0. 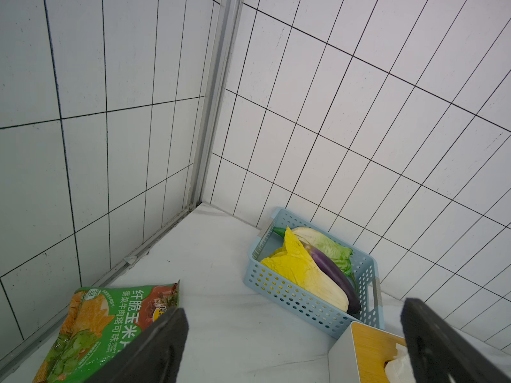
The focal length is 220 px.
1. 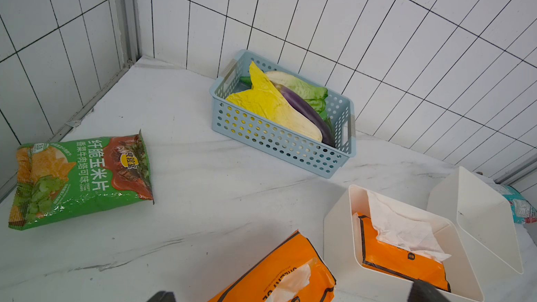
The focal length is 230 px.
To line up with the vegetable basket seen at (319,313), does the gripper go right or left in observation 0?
right
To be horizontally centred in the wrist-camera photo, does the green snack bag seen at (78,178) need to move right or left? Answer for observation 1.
right
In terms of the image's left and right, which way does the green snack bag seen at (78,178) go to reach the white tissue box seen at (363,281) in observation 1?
right
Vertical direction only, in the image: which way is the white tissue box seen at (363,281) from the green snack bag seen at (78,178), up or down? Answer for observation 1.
down
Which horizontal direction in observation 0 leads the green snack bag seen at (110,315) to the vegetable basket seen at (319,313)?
right
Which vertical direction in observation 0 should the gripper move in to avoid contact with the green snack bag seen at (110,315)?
up
